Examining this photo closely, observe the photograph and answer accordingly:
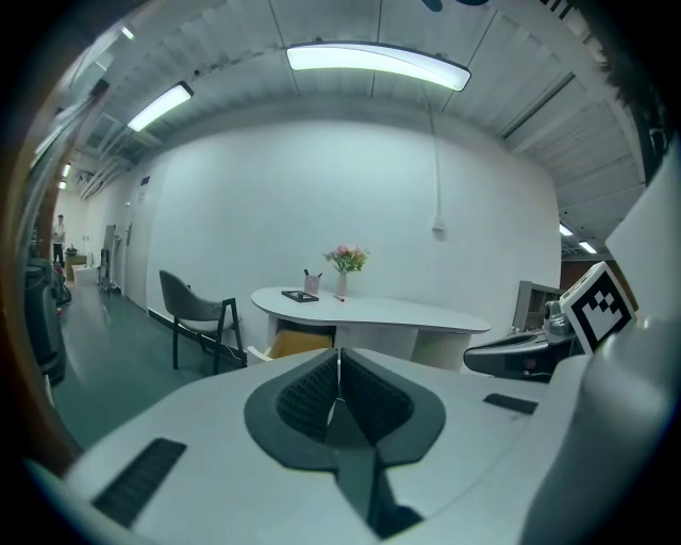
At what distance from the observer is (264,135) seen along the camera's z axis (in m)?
1.227

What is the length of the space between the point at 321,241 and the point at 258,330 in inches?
35.88

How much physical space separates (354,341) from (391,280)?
20.77 inches

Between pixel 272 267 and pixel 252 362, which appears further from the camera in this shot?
pixel 272 267

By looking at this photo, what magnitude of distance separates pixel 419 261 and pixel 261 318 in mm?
1329

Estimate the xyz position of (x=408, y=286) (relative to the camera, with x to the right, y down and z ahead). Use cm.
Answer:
(50.5, 13.0, 113.3)

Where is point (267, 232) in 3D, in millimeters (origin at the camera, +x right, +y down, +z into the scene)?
(-578, -295, 1214)

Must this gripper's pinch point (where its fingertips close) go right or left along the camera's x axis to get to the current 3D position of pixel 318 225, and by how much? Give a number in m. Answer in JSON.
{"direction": "left", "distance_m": 0.166}

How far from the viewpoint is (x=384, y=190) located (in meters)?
1.148

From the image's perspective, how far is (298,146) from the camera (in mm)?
1200

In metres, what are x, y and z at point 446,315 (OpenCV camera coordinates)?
(0.602, 0.262, 0.795)

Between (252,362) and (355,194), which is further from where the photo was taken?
(355,194)

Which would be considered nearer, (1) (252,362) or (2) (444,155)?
(1) (252,362)

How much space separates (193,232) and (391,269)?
1.906 m

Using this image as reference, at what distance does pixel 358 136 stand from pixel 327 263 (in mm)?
1139

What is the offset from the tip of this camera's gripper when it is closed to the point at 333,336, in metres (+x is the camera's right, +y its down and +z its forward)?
(-0.035, 0.247, 0.572)

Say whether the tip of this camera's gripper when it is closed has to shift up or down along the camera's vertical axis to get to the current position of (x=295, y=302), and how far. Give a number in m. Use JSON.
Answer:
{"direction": "down", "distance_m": 0.095}

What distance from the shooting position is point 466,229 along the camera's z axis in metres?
1.098

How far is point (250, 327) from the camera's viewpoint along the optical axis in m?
1.225

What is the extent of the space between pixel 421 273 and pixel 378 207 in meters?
0.594

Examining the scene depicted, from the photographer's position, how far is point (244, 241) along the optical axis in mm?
1231

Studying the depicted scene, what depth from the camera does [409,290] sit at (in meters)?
1.132

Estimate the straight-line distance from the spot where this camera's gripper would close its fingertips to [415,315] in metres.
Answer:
0.745

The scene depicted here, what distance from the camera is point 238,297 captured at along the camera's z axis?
1.234m

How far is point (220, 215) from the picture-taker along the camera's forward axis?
49.35 inches
